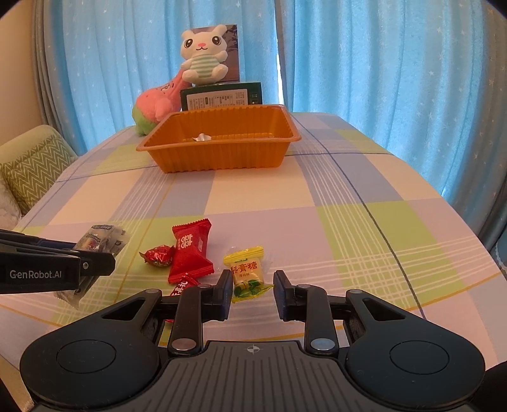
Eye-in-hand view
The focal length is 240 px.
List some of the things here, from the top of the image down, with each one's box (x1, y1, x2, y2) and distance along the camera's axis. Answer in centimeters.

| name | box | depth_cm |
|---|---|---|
| white plush toy | [180, 24, 228, 85] | 49.1 |
| pink plush toy | [132, 70, 191, 135] | 57.6 |
| dark green box | [180, 82, 262, 111] | 53.1 |
| orange plastic basket | [137, 105, 301, 173] | 52.1 |
| red candy packet | [168, 219, 214, 283] | 21.5 |
| red candy packet | [139, 245, 175, 267] | 22.4 |
| yellow candy packet | [223, 246, 273, 303] | 15.4 |
| red candy packet | [166, 275, 200, 323] | 19.8 |

